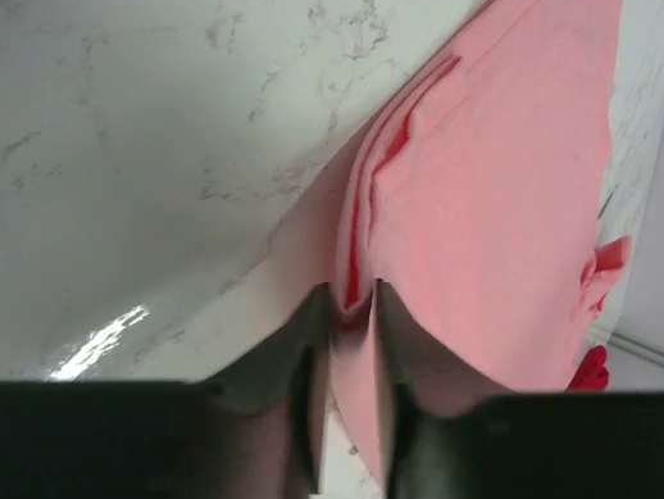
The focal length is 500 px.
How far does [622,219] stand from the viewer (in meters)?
0.60

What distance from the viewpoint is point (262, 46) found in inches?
5.11

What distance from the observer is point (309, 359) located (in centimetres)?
9.1

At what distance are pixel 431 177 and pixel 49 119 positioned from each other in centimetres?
14.7

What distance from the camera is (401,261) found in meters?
0.22

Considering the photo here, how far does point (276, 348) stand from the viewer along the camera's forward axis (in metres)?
0.10

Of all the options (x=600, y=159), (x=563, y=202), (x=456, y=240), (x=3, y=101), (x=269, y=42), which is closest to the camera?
(x=3, y=101)

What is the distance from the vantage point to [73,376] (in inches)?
4.91

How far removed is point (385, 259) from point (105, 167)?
11.9 cm

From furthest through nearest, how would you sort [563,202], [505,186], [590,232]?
1. [590,232]
2. [563,202]
3. [505,186]

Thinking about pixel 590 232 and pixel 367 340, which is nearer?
pixel 367 340

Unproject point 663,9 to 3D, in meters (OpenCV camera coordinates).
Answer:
(0.291, -0.210, 0.416)

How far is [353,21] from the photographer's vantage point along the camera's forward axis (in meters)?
0.15

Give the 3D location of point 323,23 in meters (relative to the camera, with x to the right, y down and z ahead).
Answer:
(-0.002, -0.065, 0.142)

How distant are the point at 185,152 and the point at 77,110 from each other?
2.7cm

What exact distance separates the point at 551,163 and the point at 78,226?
0.29 meters

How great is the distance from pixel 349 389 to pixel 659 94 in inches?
20.62

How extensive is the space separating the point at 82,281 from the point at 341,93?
92mm

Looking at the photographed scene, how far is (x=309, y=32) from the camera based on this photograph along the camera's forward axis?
5.50 inches

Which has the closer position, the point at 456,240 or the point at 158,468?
the point at 158,468

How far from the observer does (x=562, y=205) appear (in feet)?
1.22

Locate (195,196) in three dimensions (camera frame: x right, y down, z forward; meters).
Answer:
(-0.035, -0.014, 0.132)

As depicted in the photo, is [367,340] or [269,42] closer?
[269,42]
